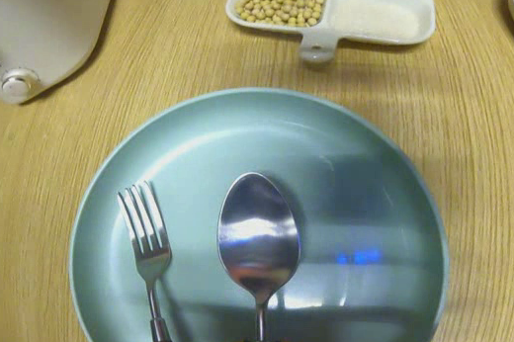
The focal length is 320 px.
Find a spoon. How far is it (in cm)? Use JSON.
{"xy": [258, 235], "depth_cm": 16.0}
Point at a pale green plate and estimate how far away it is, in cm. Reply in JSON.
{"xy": [355, 309], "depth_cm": 16.4}
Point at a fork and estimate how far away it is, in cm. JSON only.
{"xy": [139, 206], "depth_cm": 19.1}
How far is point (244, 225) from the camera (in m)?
0.16
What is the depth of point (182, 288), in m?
0.18
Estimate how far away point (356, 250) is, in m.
0.17
